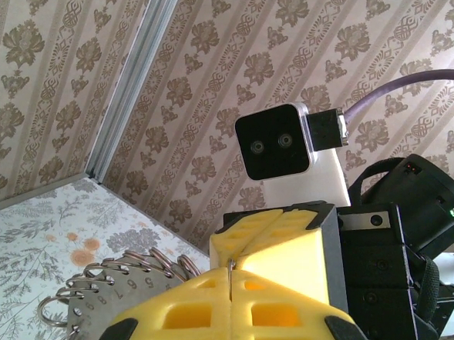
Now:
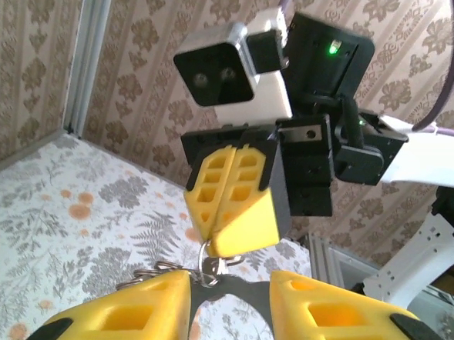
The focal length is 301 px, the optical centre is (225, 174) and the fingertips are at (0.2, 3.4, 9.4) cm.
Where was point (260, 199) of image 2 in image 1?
[307, 235]
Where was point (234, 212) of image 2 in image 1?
[270, 243]
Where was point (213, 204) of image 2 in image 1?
[245, 240]
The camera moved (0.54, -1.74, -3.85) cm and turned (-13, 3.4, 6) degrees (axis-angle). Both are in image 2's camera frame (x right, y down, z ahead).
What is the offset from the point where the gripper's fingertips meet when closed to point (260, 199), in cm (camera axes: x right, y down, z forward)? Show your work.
Same point in image 1: (307, 235)
Lens distortion: small
With the camera's turn undone = (307, 235) rotated by (13, -3.4, -6) degrees = (289, 158)
Parallax in y = 158 - 199 = -41 px
Pixels from centre = 158 - 174 = -16 px
Depth = (focal length * move down - pixels from centre * move ahead) / parallax = (301 * (-1.74) - (-16) * (-3.85)) / (-41) = (-523.74 - 61.6) / (-41) = -585.34 / (-41) = 14.3 cm
Right of the camera = (x - centre x) * depth / focal length = (260 - 225) * 14.3 / 301 = 1.7 cm
Down from the camera = (y - centre y) * depth / focal length = (199 - 174) * 14.3 / 301 = 1.2 cm
Offset = (right, down, depth) - fingertips = (1.7, 1.2, 14.3) - (0.2, 3.4, 9.4) = (1.5, -2.2, 4.9) cm
Is that point where the fingertips would close? no
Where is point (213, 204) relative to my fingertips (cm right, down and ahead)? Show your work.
Same point in image 1: (245, 240)
Lens distortion: small
With the camera's turn undone = (245, 240) rotated by (13, -3.4, -6) degrees = (230, 169)
Parallax in y = 169 - 204 = -35 px
Pixels from centre = 169 - 174 = -5 px
Depth = (focal length * move down - pixels from centre * move ahead) / parallax = (301 * (-1.74) - (-5) * (-3.85)) / (-35) = (-523.74 - 19.25) / (-35) = -542.99 / (-35) = 15.5 cm
Right of the camera = (x - centre x) * depth / focal length = (213 - 225) * 15.5 / 301 = -0.6 cm
Down from the camera = (y - centre y) * depth / focal length = (204 - 174) * 15.5 / 301 = 1.5 cm
Offset = (right, down, depth) - fingertips = (-0.6, 1.5, 15.5) - (0.2, 3.4, 9.4) = (-0.8, -1.9, 6.1) cm
Is that point where the fingertips would close? no
